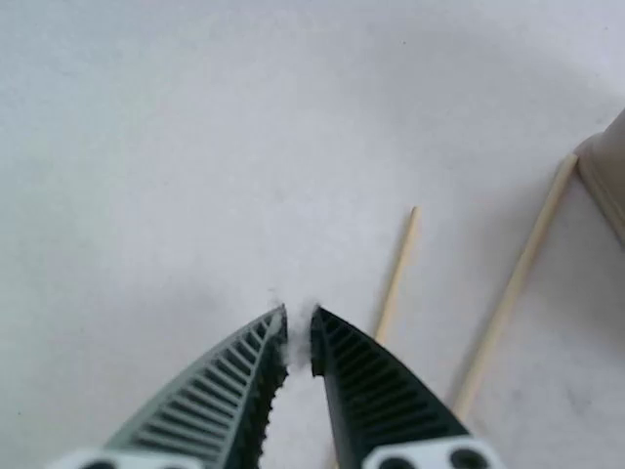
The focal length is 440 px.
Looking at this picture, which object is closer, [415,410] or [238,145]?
[415,410]

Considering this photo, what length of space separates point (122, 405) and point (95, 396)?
0.013 metres

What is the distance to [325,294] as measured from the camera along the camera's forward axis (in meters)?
0.199

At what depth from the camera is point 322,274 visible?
0.663 feet

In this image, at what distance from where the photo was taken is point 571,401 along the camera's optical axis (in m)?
0.183

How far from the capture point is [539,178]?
0.693 ft

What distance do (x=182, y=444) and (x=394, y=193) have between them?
157 mm

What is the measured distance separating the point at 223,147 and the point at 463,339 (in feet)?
0.474

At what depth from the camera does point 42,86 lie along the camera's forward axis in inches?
9.37

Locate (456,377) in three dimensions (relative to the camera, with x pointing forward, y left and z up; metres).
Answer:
(0.188, -0.065, -0.062)

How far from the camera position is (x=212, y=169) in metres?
0.220

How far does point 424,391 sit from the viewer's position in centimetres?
9.0

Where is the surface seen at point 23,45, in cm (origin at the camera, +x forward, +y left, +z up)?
(24.7, 15.5, 10.2)

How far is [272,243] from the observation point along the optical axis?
20.7cm

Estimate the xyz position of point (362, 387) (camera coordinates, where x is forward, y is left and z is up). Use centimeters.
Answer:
(9.5, -1.3, -3.4)

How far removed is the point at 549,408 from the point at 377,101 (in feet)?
0.521

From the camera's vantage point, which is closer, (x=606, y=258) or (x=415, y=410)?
(x=415, y=410)

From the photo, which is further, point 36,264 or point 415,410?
point 36,264

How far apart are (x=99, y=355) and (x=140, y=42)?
168 millimetres

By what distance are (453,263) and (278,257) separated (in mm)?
79

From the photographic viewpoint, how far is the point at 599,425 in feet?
0.591
